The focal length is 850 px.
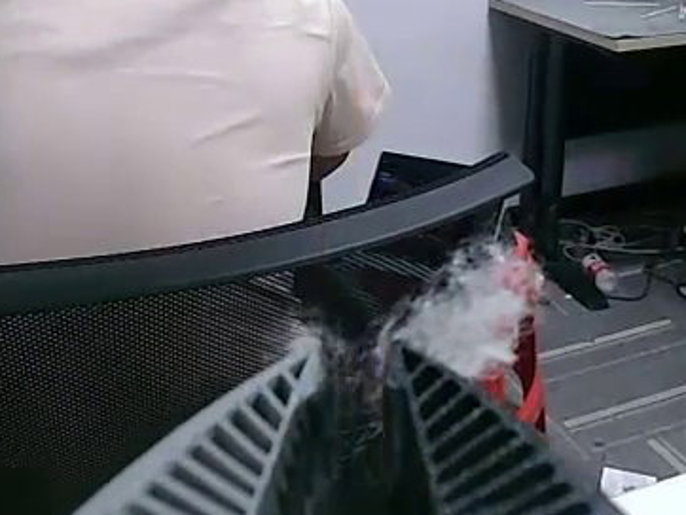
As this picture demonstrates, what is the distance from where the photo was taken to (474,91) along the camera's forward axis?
89.58 inches

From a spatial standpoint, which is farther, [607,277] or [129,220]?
[607,277]

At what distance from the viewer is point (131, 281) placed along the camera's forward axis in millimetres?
481

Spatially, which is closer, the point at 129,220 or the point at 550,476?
the point at 550,476

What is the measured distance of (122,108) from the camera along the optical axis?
0.646 metres

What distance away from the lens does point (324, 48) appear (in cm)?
73.4

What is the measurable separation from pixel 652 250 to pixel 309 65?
1.779 metres

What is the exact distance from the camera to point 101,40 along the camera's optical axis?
637 millimetres

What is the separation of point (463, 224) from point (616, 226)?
194.5 cm

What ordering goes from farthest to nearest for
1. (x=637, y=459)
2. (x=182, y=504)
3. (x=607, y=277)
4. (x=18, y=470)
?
(x=607, y=277), (x=637, y=459), (x=18, y=470), (x=182, y=504)

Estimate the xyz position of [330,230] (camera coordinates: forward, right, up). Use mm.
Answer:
(510, -7, 16)

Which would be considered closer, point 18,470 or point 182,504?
point 182,504

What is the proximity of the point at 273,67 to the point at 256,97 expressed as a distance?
0.030 meters

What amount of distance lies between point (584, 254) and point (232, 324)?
1.810 m

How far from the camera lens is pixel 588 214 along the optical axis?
243.7cm

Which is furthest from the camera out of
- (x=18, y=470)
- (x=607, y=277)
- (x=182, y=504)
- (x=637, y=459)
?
(x=607, y=277)

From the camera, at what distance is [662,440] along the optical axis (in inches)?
64.47

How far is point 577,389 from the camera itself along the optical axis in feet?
5.884

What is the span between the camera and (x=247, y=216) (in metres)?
0.708

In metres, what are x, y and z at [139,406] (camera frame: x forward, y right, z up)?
(0.578, -0.133, -0.097)

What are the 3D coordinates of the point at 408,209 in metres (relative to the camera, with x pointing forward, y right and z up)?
(0.531, 0.041, 0.030)

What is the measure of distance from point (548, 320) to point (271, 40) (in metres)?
1.467

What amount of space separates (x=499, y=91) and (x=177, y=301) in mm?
1908
